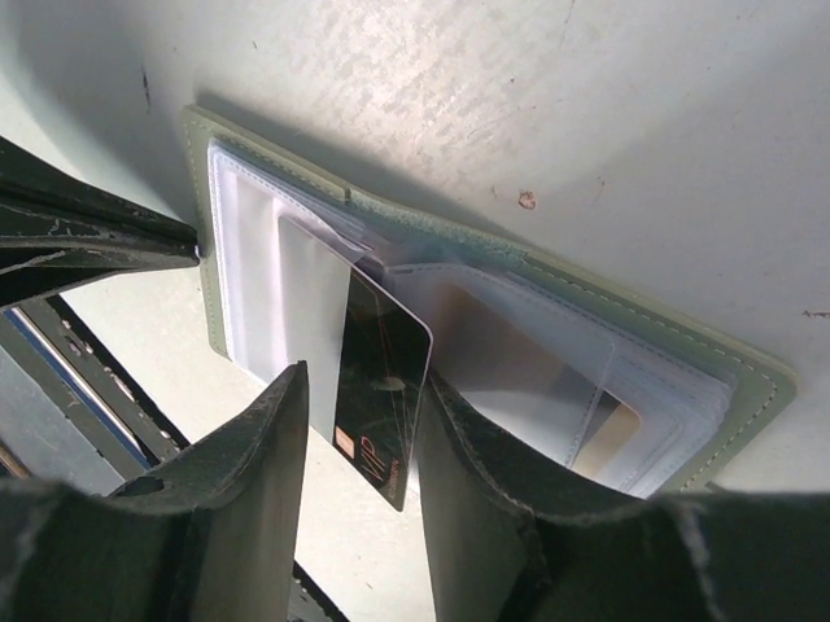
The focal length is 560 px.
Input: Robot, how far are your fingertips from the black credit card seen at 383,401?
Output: I'd put it at 11 millimetres.
